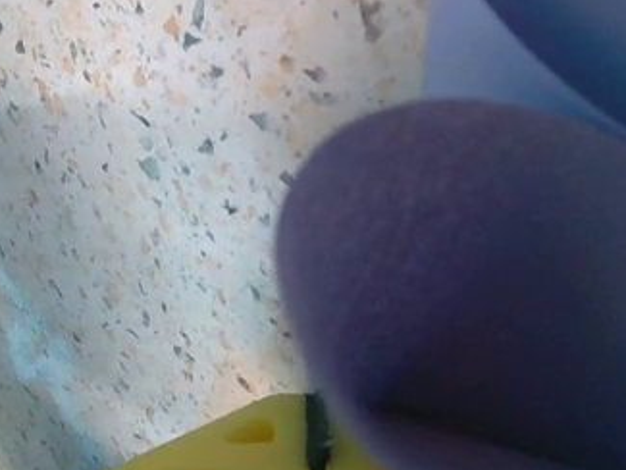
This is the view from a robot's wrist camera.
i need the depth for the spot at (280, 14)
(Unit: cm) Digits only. 7.3
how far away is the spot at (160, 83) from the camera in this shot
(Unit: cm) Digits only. 9.2
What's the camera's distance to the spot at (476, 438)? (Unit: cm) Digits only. 7.8
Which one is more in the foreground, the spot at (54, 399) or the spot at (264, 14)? spot at (264, 14)
